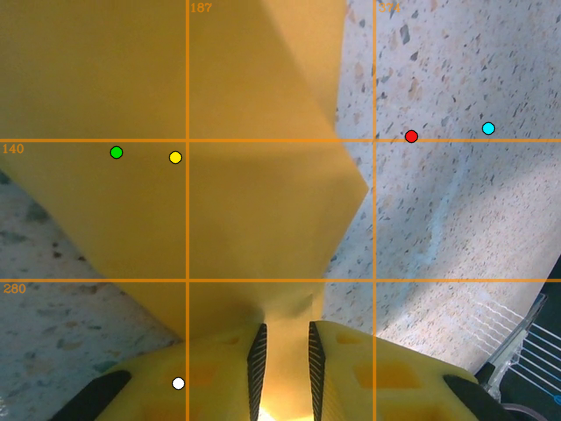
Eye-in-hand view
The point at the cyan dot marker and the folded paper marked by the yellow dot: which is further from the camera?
The point at the cyan dot marker
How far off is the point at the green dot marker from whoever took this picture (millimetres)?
50 mm
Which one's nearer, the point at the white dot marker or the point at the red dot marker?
The point at the white dot marker
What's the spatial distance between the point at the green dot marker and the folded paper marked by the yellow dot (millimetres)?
9 mm
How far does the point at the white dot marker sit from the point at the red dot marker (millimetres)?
88 mm
